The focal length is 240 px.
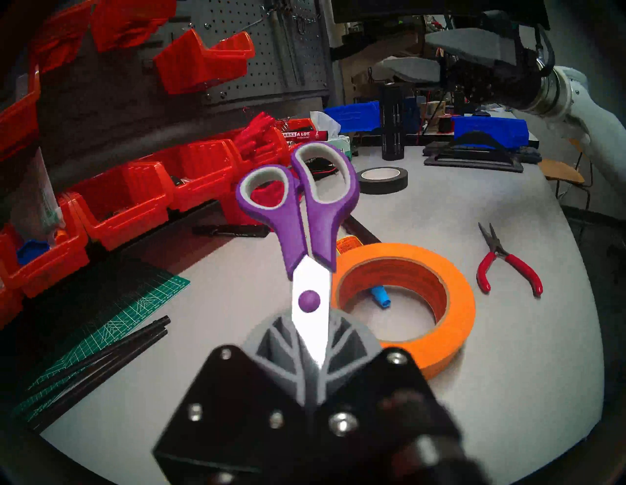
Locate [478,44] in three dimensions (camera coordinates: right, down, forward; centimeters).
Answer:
(13.3, -15.9, 14.7)

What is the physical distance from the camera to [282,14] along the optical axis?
20.75 inches

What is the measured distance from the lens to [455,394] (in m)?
0.14

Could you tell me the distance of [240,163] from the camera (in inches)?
13.64

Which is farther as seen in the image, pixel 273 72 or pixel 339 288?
pixel 273 72

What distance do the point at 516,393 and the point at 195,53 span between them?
51.1 cm

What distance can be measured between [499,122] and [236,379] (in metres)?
0.75

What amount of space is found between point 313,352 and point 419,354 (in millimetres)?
82

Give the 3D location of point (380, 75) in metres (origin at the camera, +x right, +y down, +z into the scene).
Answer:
(0.345, -0.849, 1.103)

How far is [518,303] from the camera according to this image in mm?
192

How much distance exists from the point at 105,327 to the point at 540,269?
1.681ft

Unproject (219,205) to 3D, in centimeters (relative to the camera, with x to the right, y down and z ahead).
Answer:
(-22.4, -9.2, 56.6)

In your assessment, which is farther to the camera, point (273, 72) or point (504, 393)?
point (273, 72)

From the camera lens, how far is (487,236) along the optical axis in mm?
280

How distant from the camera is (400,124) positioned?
24.54 inches

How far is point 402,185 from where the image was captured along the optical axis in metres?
0.46

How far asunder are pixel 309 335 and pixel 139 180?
33.3cm

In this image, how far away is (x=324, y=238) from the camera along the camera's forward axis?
11.3 cm

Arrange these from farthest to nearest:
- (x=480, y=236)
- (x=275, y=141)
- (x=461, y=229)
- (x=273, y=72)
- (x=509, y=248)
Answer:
(x=273, y=72) > (x=275, y=141) > (x=461, y=229) > (x=480, y=236) > (x=509, y=248)

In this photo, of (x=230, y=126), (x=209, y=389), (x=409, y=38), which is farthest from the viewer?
(x=409, y=38)

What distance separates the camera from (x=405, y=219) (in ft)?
1.18

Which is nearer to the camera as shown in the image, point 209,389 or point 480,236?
point 209,389

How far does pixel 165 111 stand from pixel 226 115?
0.14 m
